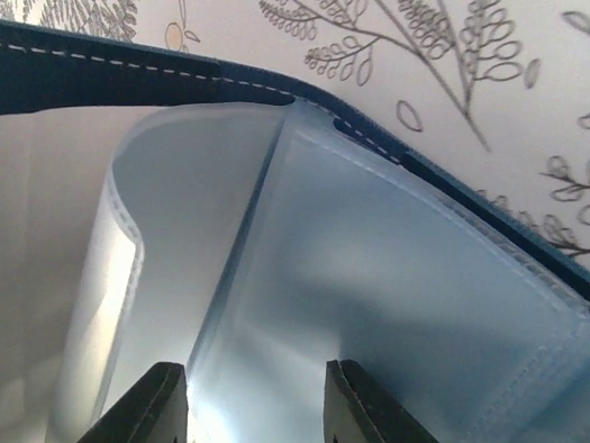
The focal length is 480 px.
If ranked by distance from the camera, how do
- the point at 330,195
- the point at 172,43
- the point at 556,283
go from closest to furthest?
1. the point at 556,283
2. the point at 330,195
3. the point at 172,43

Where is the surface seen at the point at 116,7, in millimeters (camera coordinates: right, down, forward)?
(-57, -68, 147)

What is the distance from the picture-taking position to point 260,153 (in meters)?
0.099

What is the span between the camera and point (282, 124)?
0.320 feet

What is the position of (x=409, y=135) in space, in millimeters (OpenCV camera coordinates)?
(20, -15, 86)

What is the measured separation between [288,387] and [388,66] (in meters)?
0.075

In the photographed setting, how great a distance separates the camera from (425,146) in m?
0.084

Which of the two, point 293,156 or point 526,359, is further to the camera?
point 293,156

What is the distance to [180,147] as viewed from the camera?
0.086m

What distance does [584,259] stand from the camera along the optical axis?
71 mm

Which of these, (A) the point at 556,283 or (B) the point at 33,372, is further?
(B) the point at 33,372

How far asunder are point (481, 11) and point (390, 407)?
60 millimetres

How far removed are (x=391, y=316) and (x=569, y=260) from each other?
30mm

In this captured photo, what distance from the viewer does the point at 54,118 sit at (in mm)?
74

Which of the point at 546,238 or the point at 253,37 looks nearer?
the point at 546,238

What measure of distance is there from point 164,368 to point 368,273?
4.1 centimetres

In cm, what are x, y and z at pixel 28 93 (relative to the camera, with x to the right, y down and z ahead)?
(-4.3, -2.1, 7.4)

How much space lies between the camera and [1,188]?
0.242 feet

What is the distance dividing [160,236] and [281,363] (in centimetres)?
4.3

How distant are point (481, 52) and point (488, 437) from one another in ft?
0.203

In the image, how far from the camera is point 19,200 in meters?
0.077

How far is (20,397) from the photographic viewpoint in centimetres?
10.2

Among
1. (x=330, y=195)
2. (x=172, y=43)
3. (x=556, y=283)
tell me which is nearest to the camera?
(x=556, y=283)
